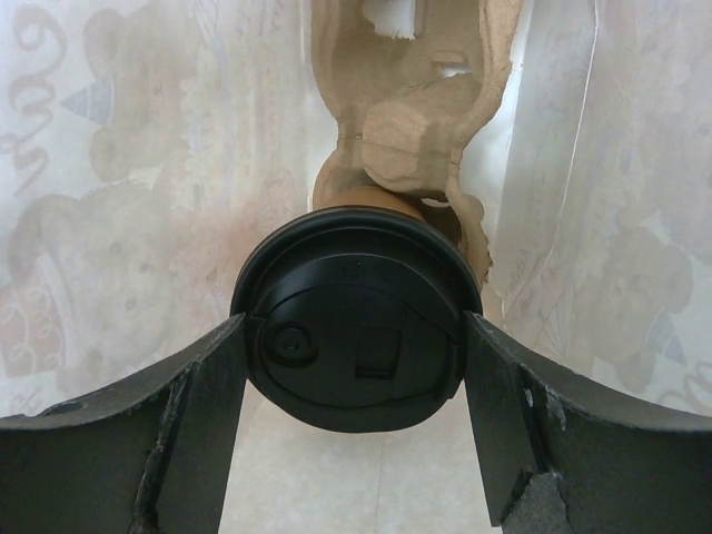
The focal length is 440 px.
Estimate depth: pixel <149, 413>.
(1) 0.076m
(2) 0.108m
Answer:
1
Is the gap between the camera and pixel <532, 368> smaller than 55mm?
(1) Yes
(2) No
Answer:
2
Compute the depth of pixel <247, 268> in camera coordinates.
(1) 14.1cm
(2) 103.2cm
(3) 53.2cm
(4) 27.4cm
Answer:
1
